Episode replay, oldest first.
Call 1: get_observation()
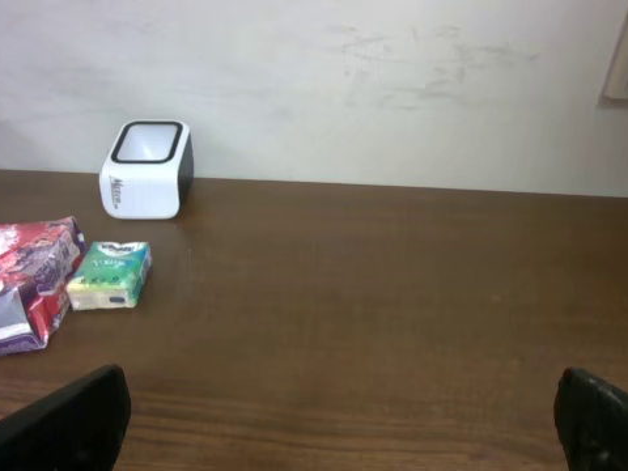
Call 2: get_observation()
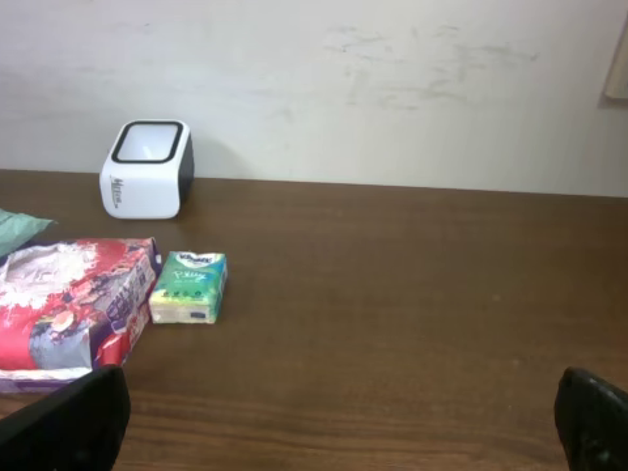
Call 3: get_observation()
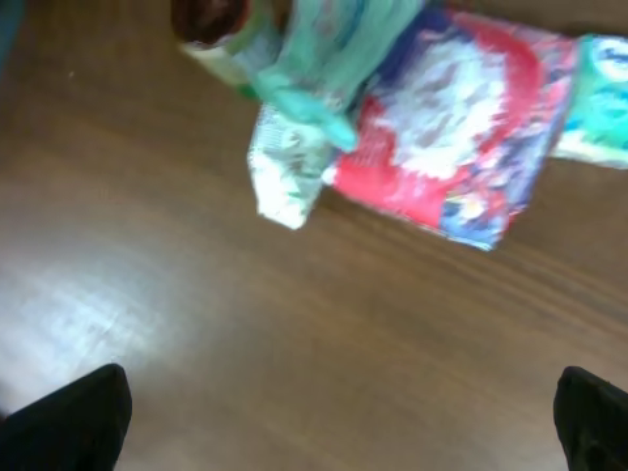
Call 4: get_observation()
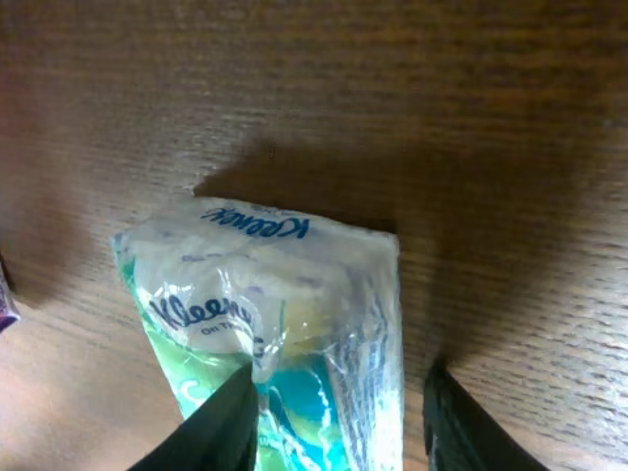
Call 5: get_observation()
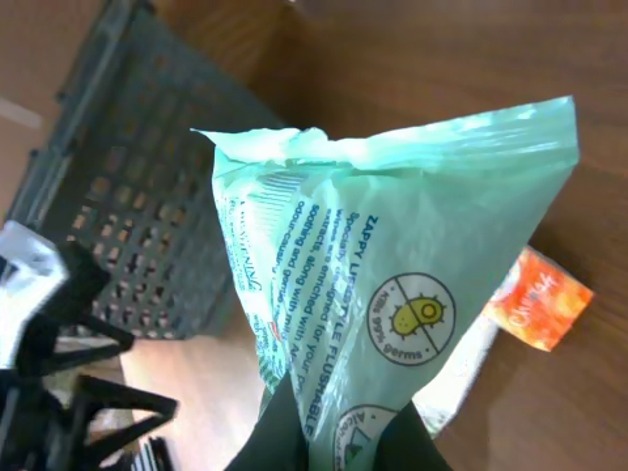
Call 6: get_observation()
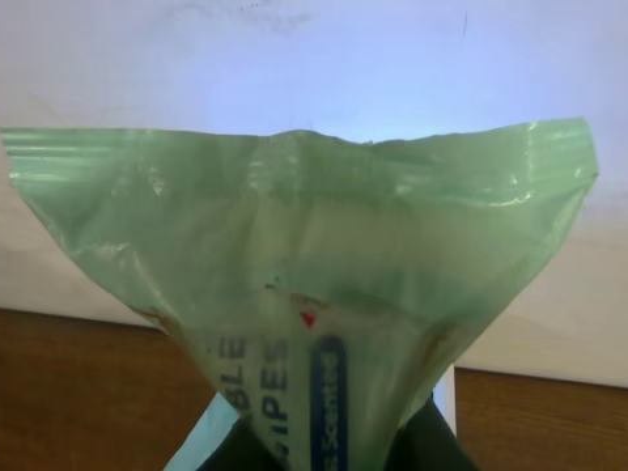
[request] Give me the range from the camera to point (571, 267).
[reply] 0.179 meters.
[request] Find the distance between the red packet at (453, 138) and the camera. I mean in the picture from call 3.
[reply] 0.249 meters.
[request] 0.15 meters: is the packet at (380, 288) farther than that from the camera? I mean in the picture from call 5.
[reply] Nope.
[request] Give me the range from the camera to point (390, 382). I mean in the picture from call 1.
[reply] 0.309 meters.
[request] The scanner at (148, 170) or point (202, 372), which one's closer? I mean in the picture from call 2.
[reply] Point (202, 372).
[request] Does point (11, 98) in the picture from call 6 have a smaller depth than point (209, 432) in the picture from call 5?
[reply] Yep.
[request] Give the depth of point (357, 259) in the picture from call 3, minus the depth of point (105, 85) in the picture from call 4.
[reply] 0.229 meters.
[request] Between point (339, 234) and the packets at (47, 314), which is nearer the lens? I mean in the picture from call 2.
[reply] The packets at (47, 314).
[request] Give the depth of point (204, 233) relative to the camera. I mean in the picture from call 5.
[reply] 0.544 meters.
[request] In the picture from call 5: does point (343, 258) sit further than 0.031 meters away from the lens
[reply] Yep.
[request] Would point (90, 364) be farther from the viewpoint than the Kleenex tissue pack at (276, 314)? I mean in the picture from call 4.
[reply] Yep.
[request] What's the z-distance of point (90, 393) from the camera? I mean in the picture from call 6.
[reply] 0.287 meters.
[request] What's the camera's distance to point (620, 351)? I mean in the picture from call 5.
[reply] 0.264 meters.
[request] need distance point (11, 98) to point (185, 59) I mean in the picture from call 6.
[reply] 0.099 meters.
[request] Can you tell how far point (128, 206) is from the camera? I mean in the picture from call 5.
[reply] 0.467 meters.
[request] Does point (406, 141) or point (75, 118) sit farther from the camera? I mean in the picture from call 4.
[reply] Point (75, 118).
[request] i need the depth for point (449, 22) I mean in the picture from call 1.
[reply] 0.522 meters.
